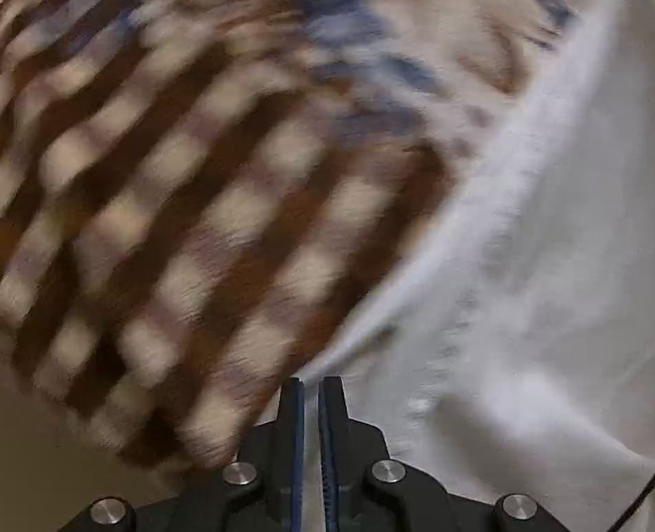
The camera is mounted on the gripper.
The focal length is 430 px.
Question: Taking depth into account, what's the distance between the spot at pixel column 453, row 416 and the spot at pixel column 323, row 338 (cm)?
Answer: 5.3

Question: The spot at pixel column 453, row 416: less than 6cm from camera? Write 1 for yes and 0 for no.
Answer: 0

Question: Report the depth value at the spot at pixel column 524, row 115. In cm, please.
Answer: 15.5

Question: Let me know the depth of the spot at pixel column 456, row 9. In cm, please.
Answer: 16.2

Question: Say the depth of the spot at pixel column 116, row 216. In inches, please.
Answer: 4.7

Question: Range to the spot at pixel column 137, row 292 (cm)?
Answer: 11.6

